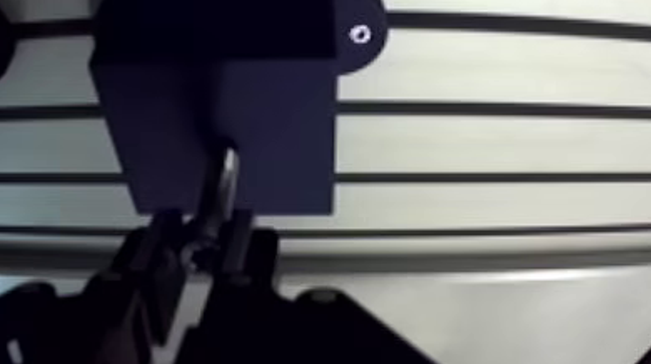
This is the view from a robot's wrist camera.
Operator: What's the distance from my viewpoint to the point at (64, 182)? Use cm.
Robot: The camera is 33.2 centimeters from the point at (64, 182).
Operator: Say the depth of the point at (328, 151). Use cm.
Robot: The point at (328, 151) sits about 20.8 centimeters away.
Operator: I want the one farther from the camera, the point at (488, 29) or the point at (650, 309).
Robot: That would be the point at (650, 309).
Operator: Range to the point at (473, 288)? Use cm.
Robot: I'd estimate 40.0 centimeters.
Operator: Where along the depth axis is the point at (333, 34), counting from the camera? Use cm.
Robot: 18.6 centimeters from the camera.
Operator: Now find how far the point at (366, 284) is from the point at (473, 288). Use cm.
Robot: That's roughly 6.9 centimeters.
